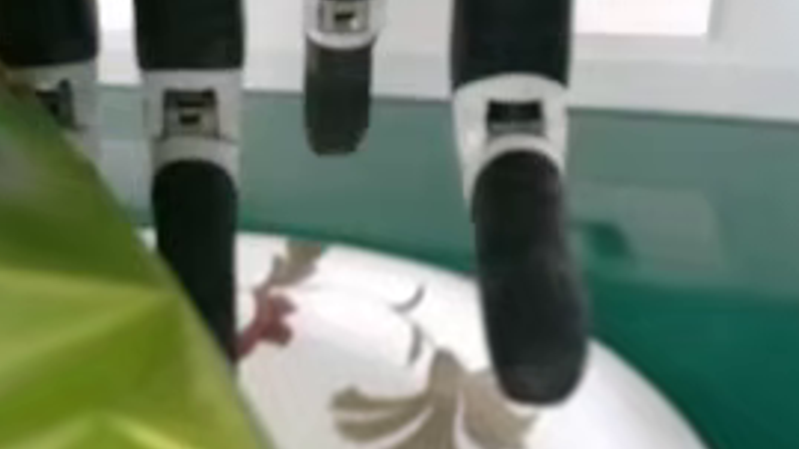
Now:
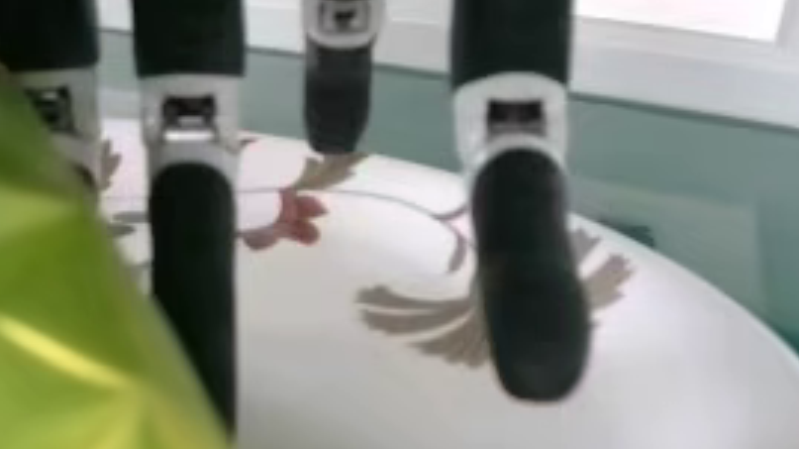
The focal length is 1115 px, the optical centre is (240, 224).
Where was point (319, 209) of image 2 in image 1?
[291, 307]
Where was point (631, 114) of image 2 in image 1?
[584, 119]
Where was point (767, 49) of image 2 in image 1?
[700, 43]
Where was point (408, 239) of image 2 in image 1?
[372, 333]
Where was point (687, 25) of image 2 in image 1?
[621, 29]
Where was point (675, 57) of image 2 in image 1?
[615, 62]
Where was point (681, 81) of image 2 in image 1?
[623, 84]
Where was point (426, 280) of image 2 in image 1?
[390, 376]
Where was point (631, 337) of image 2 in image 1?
[566, 422]
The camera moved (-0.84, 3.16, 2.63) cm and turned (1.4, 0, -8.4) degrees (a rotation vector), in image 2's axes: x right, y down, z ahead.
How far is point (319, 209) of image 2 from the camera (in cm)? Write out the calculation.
Same point in image 1: (291, 307)
Lens distortion: small
With the camera's turn undone = (291, 307) rotated by (-1.4, 0, 8.4) degrees = (276, 341)
Disparity in y = 341 - 209 = 132 px
Pixels from centre = 341 - 224 = 117 px
Depth = (focal length · move down - pixels from centre · move ahead) / disparity = (1115 · 3.16 - 117 · 2.63) / 132 = (3523.4 - 307.71) / 132 = 3215.69 / 132 = 24.4 cm
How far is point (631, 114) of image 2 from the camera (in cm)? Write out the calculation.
Same point in image 1: (584, 119)
Lens distortion: too large to triangulate
Depth by eye ≈ 40.8 cm
